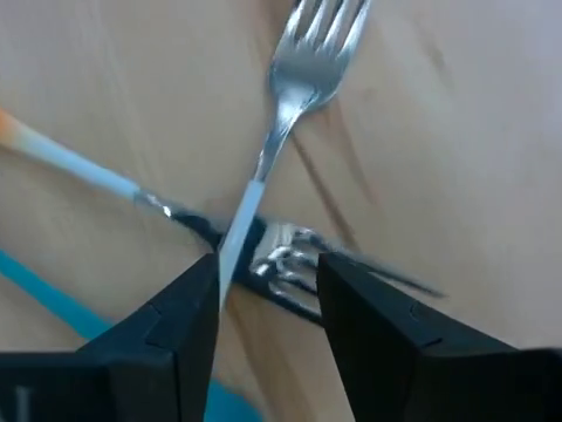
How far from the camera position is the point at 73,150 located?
0.13 metres

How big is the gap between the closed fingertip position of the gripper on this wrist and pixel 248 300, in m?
0.02

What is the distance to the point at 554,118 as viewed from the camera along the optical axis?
0.432 ft

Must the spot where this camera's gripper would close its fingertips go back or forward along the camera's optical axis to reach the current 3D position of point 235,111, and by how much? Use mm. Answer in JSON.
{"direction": "forward", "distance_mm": 21}

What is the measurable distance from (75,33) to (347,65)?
10.1 cm

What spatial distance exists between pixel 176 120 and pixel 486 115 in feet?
0.34

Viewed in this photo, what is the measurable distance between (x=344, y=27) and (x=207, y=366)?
118 millimetres

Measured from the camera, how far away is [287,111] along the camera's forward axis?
13.0 cm

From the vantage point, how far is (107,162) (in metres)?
0.13

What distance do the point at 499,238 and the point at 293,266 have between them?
6.5cm

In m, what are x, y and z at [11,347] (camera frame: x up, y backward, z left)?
(-0.046, -0.120, 0.091)

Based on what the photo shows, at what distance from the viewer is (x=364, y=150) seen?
0.13m

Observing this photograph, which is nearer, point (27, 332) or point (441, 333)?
point (441, 333)

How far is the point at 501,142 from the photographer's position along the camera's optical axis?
13.1 centimetres

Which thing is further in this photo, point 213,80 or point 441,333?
point 213,80

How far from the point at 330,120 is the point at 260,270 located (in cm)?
5.5

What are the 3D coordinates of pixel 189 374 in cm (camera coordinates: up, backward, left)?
(-2.8, -6.3, 1.6)

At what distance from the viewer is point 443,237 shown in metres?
0.13

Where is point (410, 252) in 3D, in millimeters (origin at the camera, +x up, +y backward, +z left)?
(-13, -126, -41)

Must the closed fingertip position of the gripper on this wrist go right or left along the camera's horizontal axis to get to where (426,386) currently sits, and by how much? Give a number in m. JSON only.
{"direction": "right", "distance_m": 0.024}

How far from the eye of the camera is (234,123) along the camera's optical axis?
13.1 cm

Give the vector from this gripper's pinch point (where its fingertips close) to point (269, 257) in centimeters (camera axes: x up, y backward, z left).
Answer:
(0.3, -1.3, 0.3)

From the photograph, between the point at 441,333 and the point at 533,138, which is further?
the point at 533,138

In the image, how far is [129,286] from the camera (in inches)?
4.86
